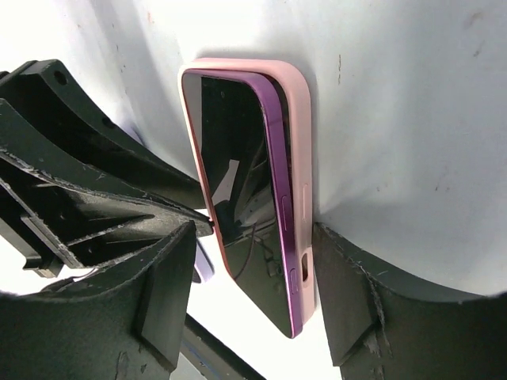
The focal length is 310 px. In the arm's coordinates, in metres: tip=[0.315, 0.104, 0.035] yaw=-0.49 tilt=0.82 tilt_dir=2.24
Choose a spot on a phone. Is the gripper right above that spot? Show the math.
Phone: at (238, 198)
Going straight down, the gripper lands at: (254, 227)
Offset right in the image ≈ -0.012 m
Offset up in the image ≈ 0.010 m
Image right, in the arm's axes = (cos(yaw), sin(yaw)) = (cos(-0.49), sin(-0.49)) = (0.882, -0.471)
Image up, in the arm's axes = (-sin(yaw), cos(yaw)) = (0.471, 0.882)
Move = offset right * image right + offset up * image up = -0.012 * (0.882, -0.471) + 0.010 * (0.471, 0.882) = (-0.006, 0.014) m
Target = tip + move = (0.315, 0.104) + (-0.006, 0.014) = (0.309, 0.118) m
Distance to move = sqrt((-0.006)^2 + 0.014^2) = 0.015 m
Lined up (within 0.02 m)? 0.015 < 0.02, so yes
